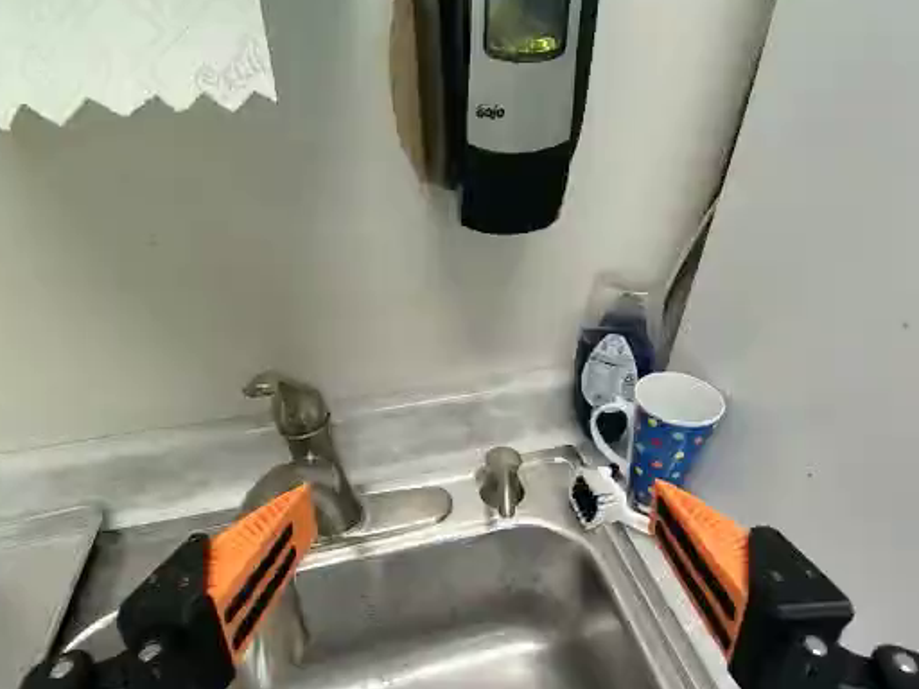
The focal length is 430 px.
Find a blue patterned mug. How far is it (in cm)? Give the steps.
Pixel: (673, 413)
Endpoints: (616, 462), (721, 396)
Size in pixels = sqrt((721 - 616)^2 + (462 - 396)^2) = 124 px
Real size ≈ 13.3 cm
Distance from the camera = focal length * real size / size in pixels = 430 * 13.3 / 124 = 46.1 cm
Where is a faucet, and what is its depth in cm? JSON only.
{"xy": [300, 411], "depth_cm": 38.0}
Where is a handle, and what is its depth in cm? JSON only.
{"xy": [607, 449], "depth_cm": 50.1}
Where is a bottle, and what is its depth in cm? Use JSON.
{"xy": [614, 357], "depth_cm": 47.6}
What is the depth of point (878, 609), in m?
0.314
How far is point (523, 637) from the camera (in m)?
0.564
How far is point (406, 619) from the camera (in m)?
0.528
